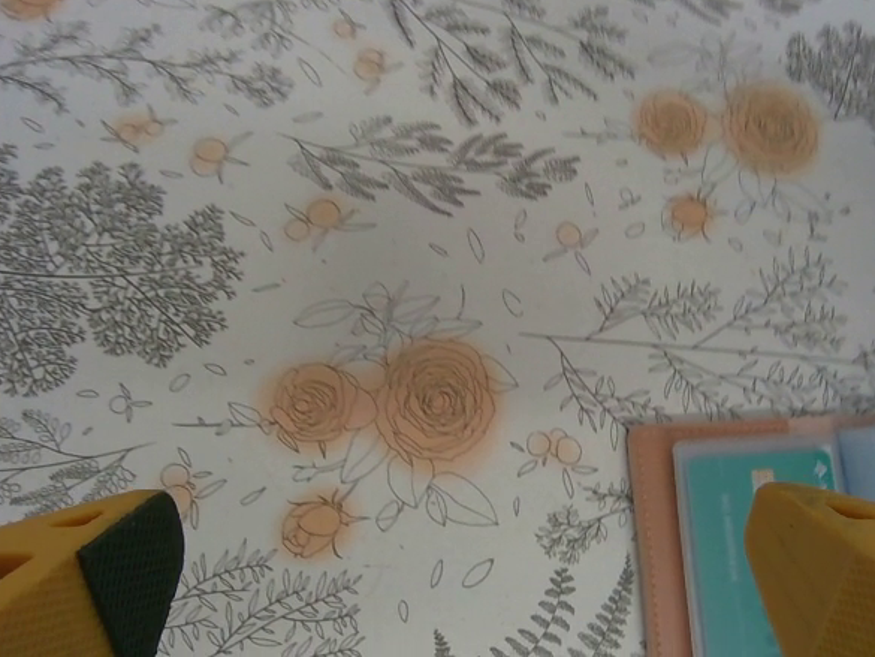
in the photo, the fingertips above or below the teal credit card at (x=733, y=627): above
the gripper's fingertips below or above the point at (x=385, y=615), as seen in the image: above
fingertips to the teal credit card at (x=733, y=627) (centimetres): right by 9.0, down by 10.8, forward by 5.8
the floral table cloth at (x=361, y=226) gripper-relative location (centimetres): left by 3.5, up by 0.4, forward by 13.4
